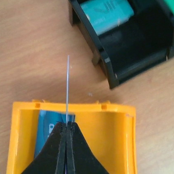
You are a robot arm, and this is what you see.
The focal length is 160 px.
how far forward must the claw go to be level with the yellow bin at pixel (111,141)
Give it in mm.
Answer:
123 mm along the approach axis.
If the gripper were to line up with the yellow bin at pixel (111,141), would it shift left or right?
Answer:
Right for the yellow bin at pixel (111,141).
